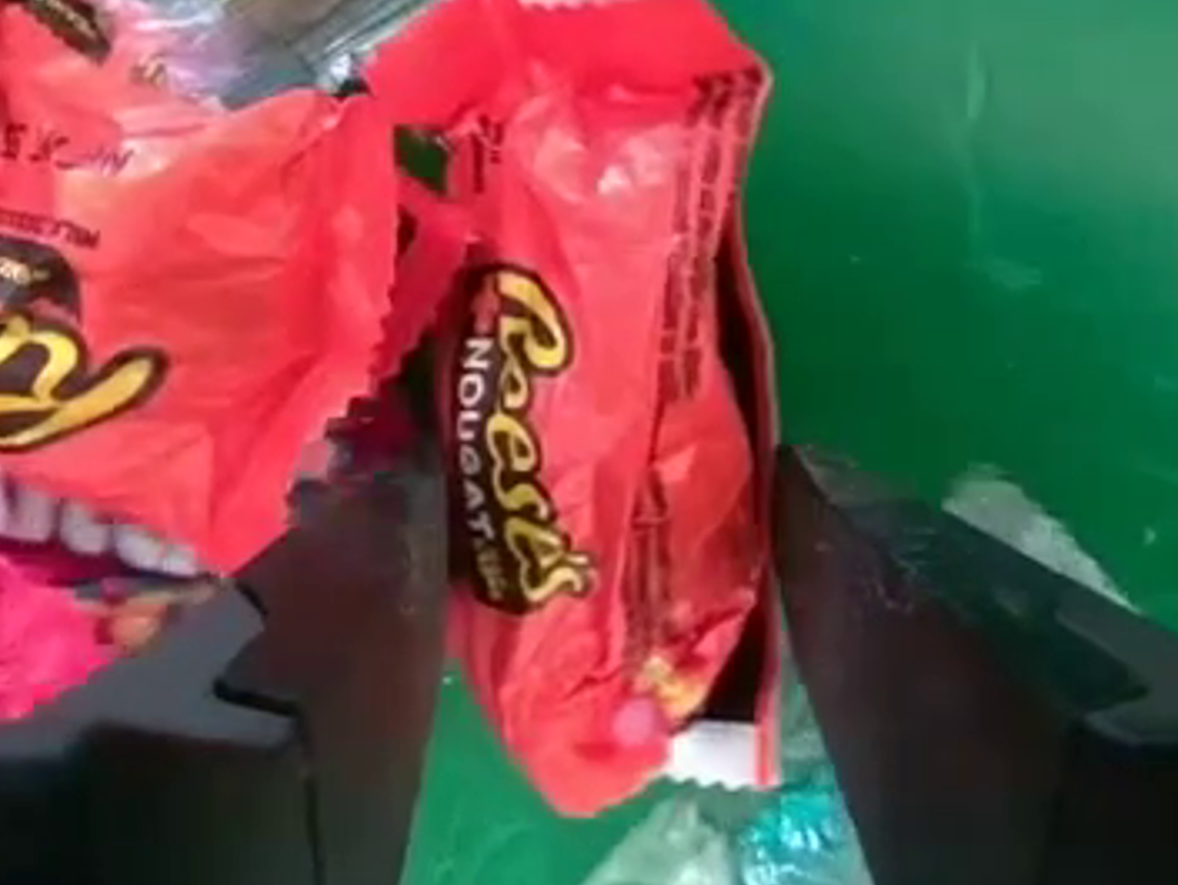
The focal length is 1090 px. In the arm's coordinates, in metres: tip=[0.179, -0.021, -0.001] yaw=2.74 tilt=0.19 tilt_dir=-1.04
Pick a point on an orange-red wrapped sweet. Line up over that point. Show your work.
Orange-red wrapped sweet: pixel (592, 475)
Spot straight below the gripper: (640, 507)
Gap right in the image ≈ -0.003 m
Gap up in the image ≈ 0.010 m
Image right, in the arm's axes = (cos(yaw), sin(yaw)) = (cos(2.74), sin(2.74)) = (-0.920, 0.391)
Image up, in the arm's axes = (-sin(yaw), cos(yaw)) = (-0.391, -0.920)
Move = gap right × image right + gap up × image up = -0.003 × (-0.920, 0.391) + 0.010 × (-0.391, -0.920) = (-0.001, -0.010) m
Target = tip + move = (0.179, -0.021) + (-0.001, -0.010) = (0.178, -0.031) m
Length of the move = √((-0.001)² + (-0.010)²) = 0.010 m
Lined up before the move (within 0.02 m)? 0.010 < 0.02, so yes
